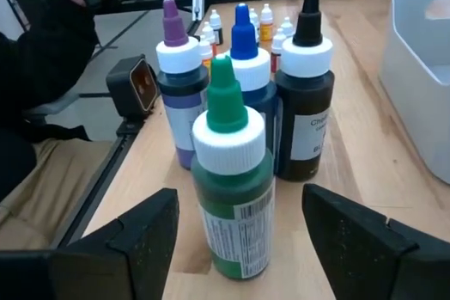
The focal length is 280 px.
Prompt: The gripper should point straight at the green-capped food coloring bottle at column 233, row 184. How far must it move in each in-plane direction, in metres?
Response: left 0.004, then up 0.005

